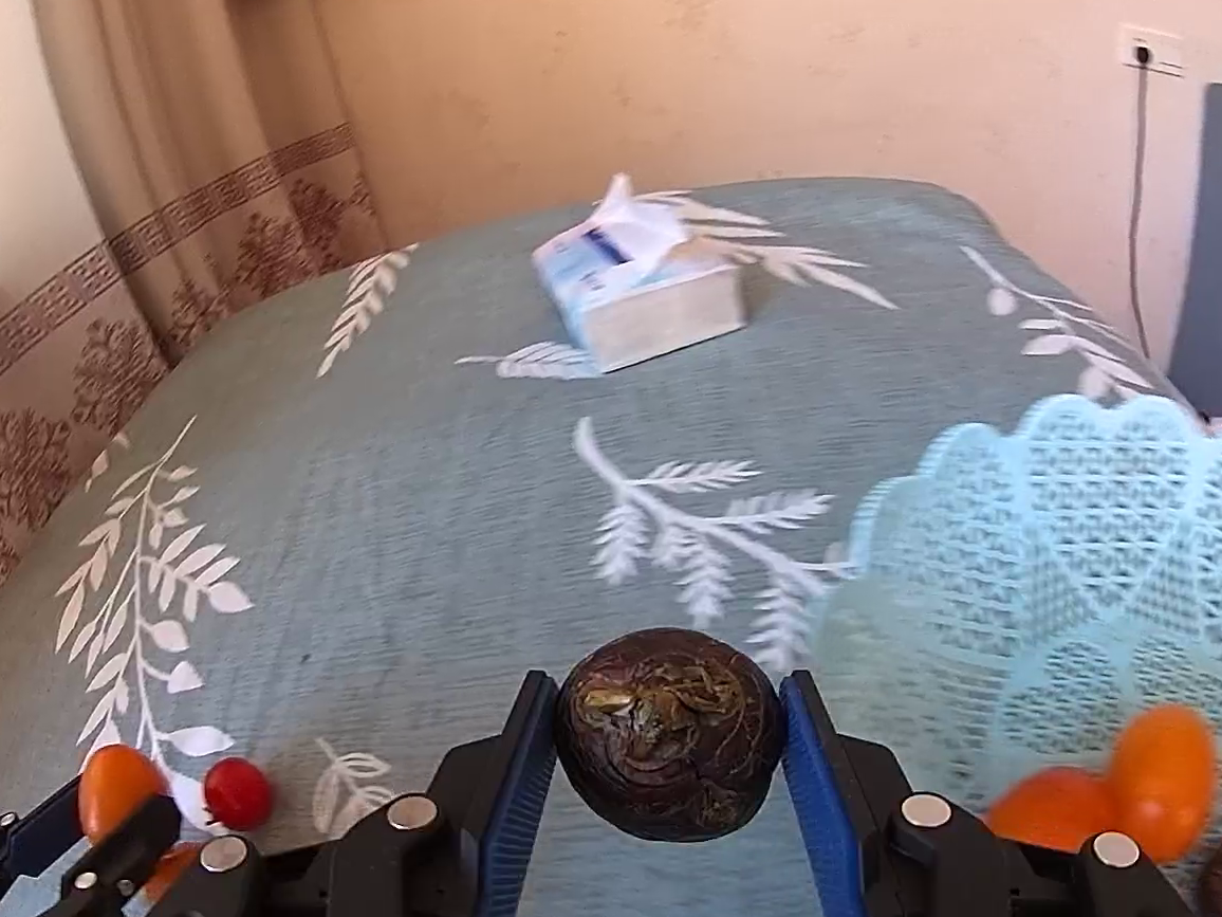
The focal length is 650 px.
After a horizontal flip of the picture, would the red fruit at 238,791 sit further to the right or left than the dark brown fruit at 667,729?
right
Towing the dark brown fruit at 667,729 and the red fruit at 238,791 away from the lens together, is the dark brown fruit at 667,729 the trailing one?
yes
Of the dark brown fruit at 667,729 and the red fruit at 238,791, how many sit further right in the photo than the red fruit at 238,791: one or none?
one
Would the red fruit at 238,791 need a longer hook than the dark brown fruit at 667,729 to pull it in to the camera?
yes
